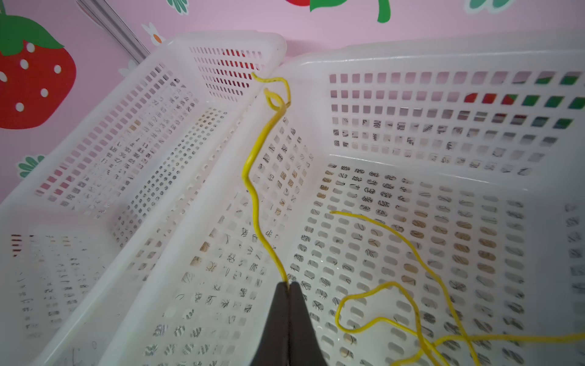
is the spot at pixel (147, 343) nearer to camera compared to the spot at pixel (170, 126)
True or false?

True.

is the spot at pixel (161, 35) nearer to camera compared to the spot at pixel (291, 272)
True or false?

False.

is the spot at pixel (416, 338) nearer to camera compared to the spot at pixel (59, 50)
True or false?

True.

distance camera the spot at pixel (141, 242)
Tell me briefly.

Roughly 15.1 cm.

